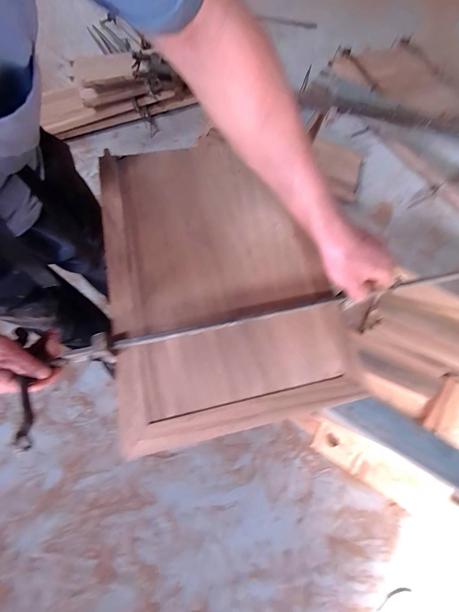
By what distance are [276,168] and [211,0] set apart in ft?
0.464

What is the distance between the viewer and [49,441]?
957mm

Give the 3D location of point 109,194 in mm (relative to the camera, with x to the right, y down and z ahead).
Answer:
(-204, -189, 429)

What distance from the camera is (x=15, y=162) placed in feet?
0.839

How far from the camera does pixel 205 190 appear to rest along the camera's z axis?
1.506 ft

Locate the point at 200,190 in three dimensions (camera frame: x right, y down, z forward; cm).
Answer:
(-5.3, -21.0, 46.0)

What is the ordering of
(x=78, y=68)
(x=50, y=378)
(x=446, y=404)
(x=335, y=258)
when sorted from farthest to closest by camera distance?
(x=78, y=68) → (x=446, y=404) → (x=50, y=378) → (x=335, y=258)

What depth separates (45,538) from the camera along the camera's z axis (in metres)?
0.860

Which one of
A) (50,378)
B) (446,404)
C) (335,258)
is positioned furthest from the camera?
(446,404)

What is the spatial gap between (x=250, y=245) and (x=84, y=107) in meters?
1.487

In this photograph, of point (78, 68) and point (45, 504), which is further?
point (78, 68)

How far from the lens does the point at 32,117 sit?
220 millimetres

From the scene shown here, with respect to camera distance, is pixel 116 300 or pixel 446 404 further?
pixel 446 404

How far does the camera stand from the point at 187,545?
87.7cm

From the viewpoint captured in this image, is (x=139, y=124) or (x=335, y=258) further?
(x=139, y=124)

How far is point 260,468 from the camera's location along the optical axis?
94.9cm

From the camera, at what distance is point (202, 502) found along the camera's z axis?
913 mm

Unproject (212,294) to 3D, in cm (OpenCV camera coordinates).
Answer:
(-2.7, -1.8, 39.9)

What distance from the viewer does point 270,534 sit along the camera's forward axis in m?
0.887

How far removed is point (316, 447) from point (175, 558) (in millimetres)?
620

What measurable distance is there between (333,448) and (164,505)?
633mm

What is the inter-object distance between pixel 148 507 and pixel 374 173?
2.088 metres

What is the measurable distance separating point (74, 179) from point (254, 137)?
409 mm
